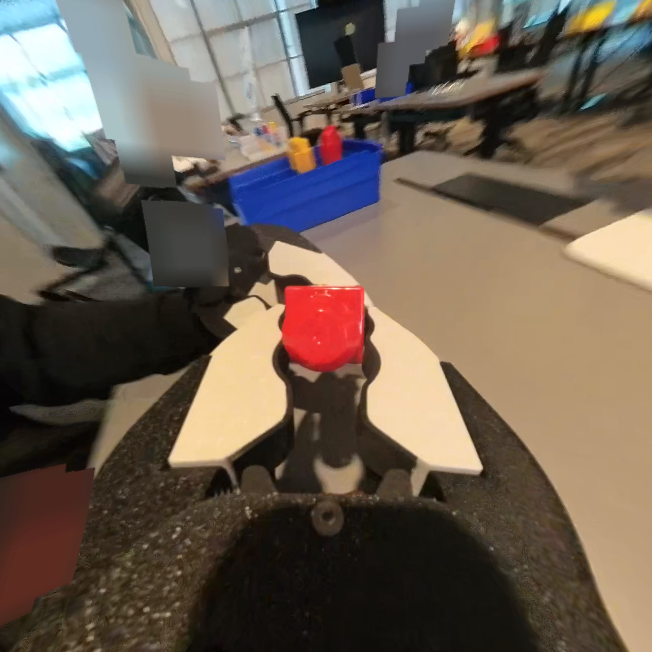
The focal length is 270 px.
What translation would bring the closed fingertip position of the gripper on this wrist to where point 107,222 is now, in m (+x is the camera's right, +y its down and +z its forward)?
(-0.120, -0.046, 0.007)

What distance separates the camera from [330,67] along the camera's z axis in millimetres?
4567

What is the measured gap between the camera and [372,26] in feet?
14.33

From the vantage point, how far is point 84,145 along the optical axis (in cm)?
376.8

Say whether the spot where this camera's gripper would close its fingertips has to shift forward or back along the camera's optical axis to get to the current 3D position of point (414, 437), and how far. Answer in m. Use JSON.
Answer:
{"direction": "back", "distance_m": 0.077}

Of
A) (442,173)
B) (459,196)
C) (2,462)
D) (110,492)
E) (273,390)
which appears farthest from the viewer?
(442,173)

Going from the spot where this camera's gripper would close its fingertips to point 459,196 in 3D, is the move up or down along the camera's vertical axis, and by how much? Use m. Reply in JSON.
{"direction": "up", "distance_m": 0.231}

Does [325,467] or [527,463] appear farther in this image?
[325,467]

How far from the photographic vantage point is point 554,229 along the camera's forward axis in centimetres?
37.1

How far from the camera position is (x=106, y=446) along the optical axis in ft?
0.88

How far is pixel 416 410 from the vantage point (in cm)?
7.3

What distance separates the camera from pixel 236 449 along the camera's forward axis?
0.06m

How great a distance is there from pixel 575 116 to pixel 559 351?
475.4 centimetres

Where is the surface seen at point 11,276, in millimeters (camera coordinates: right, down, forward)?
(-2378, -371, 2070)

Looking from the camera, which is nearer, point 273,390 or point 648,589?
point 273,390

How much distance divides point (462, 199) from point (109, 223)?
0.54 metres

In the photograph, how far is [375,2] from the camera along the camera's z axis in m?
4.23

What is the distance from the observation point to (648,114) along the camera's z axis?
2.74 metres

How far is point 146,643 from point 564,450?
9.56 inches

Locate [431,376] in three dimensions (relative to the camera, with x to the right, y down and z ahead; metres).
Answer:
(0.032, 0.015, 0.084)

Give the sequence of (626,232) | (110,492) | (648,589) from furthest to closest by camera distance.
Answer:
(626,232) → (648,589) → (110,492)

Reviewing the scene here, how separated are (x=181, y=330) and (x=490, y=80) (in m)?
3.04

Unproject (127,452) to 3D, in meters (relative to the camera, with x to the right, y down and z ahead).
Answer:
(-0.045, 0.029, 0.062)

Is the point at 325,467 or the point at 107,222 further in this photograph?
the point at 325,467

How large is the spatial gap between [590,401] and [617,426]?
0.02 metres

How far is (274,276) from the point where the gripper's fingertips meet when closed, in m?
0.08

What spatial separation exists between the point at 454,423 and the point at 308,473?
0.17 m
